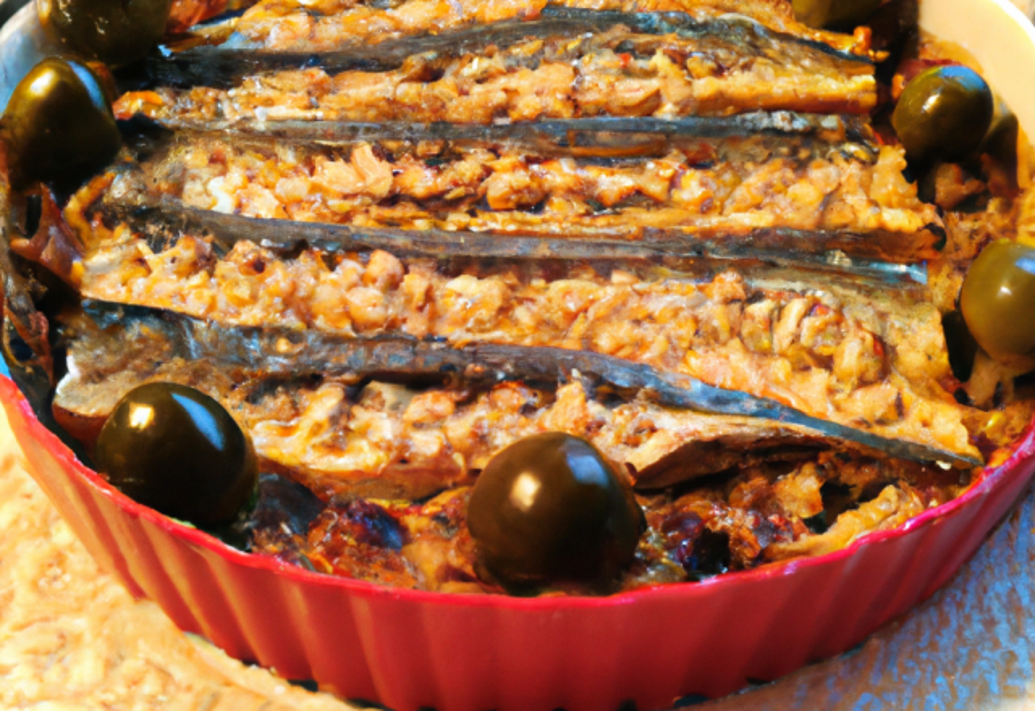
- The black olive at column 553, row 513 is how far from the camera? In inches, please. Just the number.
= 7.1
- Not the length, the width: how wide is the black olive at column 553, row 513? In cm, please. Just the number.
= 2.3
